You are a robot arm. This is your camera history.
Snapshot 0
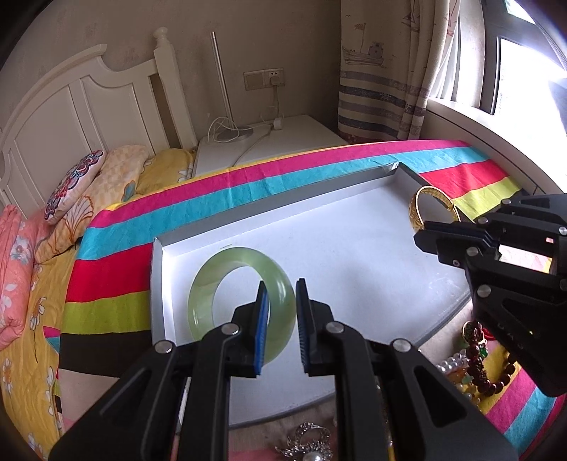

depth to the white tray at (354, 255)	19 cm
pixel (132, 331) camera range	15 cm
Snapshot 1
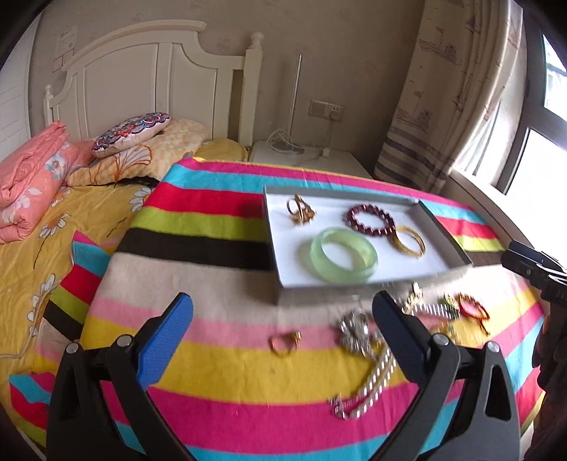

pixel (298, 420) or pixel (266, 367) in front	pixel (298, 420)
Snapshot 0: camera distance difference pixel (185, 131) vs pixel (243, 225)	57 cm
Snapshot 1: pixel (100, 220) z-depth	46 cm
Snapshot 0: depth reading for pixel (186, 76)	66 cm
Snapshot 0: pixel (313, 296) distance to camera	16 cm
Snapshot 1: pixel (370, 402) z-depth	12 cm
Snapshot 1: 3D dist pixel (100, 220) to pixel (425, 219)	79 cm
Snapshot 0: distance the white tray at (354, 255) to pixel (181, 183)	27 cm
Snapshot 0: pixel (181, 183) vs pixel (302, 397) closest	pixel (302, 397)
